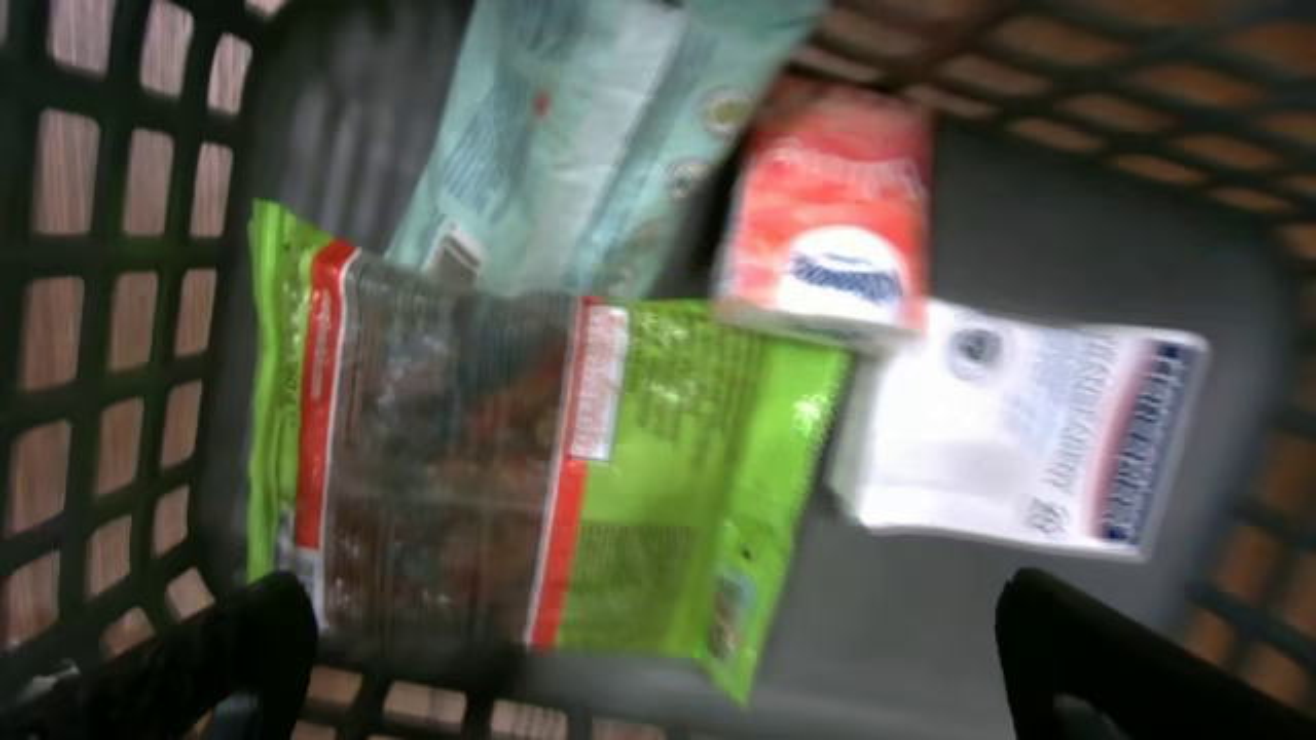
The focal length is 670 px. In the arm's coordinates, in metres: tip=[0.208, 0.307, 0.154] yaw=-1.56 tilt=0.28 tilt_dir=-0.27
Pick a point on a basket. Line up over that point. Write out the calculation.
Basket: pixel (1125, 192)
Spot straight below the gripper: (629, 416)
Offset right in the image ≈ 0.167 m
Offset up in the image ≈ 0.070 m
Image right, in the arm's axes = (cos(yaw), sin(yaw)) = (cos(-1.56), sin(-1.56)) = (0.011, -1.000)
Image up, in the arm's axes = (-sin(yaw), cos(yaw)) = (1.000, 0.011)
Move = offset right × image right + offset up × image up = 0.167 × (0.011, -1.000) + 0.070 × (1.000, 0.011) = (0.072, -0.166) m
Target = tip + move = (0.208, 0.307) + (0.072, -0.166) = (0.280, 0.141) m
Distance to move = √(0.072² + (-0.166)²) = 0.181 m
Lined up before the move (within 0.02 m)? 0.181 ≥ 0.02, so no
